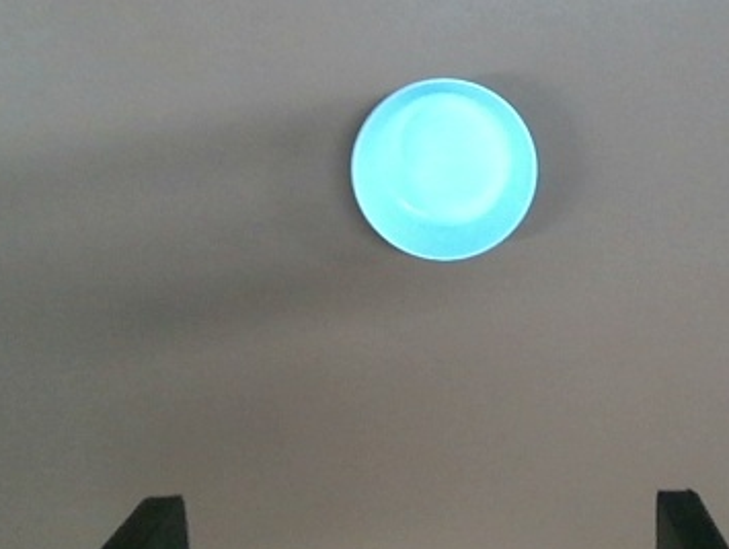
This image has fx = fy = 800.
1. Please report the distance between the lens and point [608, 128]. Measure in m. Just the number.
0.534
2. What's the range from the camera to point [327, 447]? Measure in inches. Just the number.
25.1
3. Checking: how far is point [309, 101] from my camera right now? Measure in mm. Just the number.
551
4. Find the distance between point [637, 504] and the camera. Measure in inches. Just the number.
24.7
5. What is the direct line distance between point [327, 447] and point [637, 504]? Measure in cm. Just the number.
25.1
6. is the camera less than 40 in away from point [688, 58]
yes
